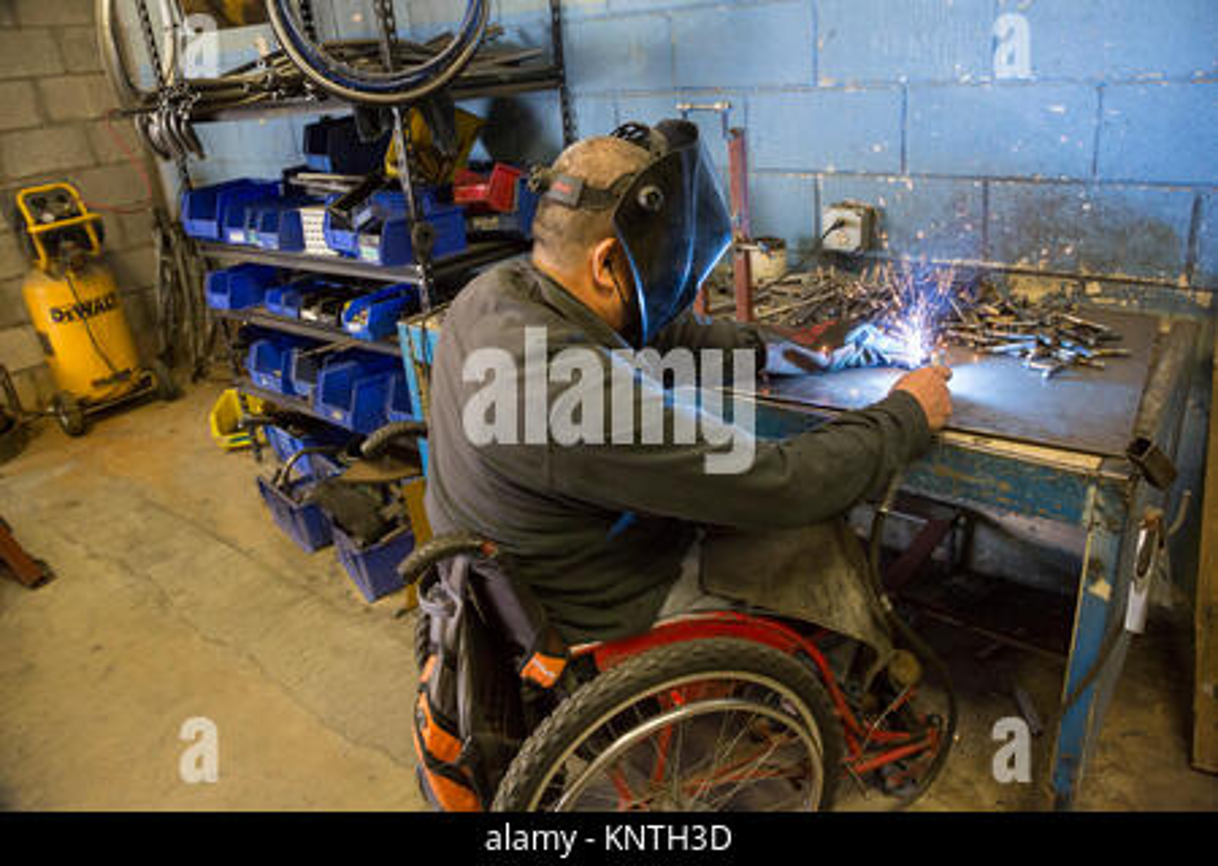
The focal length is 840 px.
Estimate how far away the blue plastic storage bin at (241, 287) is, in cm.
361.9
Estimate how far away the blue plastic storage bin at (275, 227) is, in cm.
310.6
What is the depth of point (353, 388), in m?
3.117
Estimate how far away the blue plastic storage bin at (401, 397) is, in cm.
300.4
